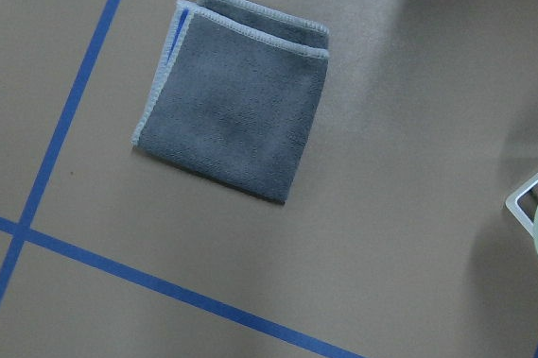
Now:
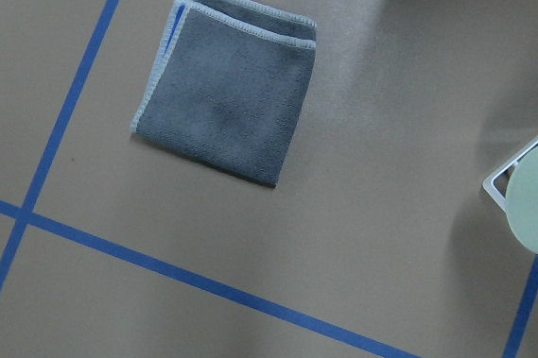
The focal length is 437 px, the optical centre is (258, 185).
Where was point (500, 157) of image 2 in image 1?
[525, 173]
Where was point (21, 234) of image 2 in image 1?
[18, 251]
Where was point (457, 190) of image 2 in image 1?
[478, 208]
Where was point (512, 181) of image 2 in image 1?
out of view
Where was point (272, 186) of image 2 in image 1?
[281, 203]
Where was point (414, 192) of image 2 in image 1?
[432, 210]
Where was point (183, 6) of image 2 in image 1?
[187, 10]
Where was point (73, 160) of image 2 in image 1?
[72, 173]
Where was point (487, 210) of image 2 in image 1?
[510, 229]
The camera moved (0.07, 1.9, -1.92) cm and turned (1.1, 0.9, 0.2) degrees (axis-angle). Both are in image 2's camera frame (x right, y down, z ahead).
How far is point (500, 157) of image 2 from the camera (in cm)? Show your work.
Same point in image 1: (525, 173)
Lens distortion: small
With the camera's turn undone = (525, 173) rotated by (-1.1, -0.9, -0.2) degrees = (516, 181)
Disparity in y = 181 - 157 = 24 px
Pixels from centre = 181 - 185 = -4 px
Depth = (focal length * move down - pixels from centre * move ahead) / disparity = (437 * 1.9 - (-4) * (-1.92)) / 24 = (830.3 - 7.68) / 24 = 822.62 / 24 = 34.3 cm
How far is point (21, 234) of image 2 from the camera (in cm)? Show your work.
Same point in image 1: (18, 251)
Lens distortion: small
With the camera's turn undone = (18, 251) rotated by (-1.1, -0.9, -0.2) degrees = (8, 261)
Disparity in y = 261 - 234 = 27 px
Pixels from centre = 261 - 185 = 76 px
Depth = (focal length * move down - pixels from centre * move ahead) / disparity = (437 * 1.9 - 76 * (-1.92)) / 27 = (830.3 - (-145.92)) / 27 = 976.22 / 27 = 36.2 cm
